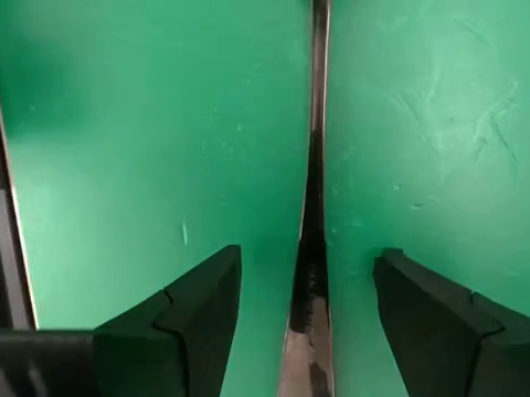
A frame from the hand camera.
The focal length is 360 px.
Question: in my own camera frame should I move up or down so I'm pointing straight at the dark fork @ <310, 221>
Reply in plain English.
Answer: In this camera frame, the fingers aim at the dark fork @ <310, 221> once they move up.

